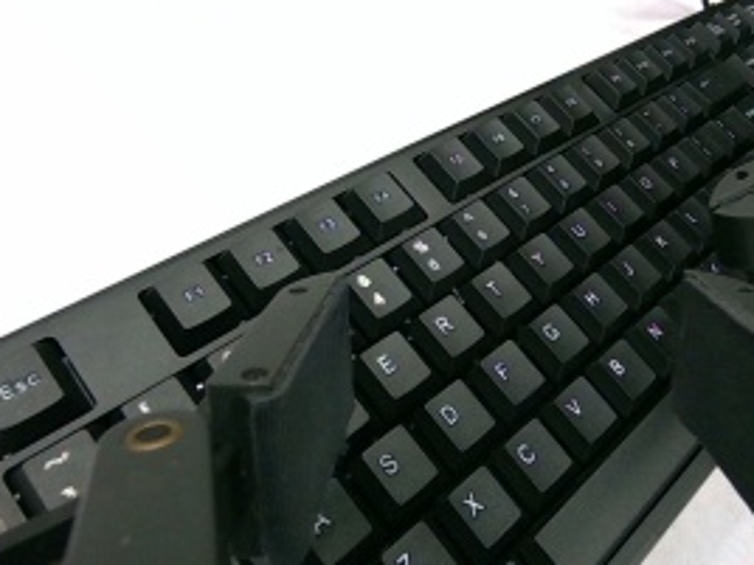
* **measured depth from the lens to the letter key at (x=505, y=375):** 15.5 cm
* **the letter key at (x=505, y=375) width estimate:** 1.7 cm
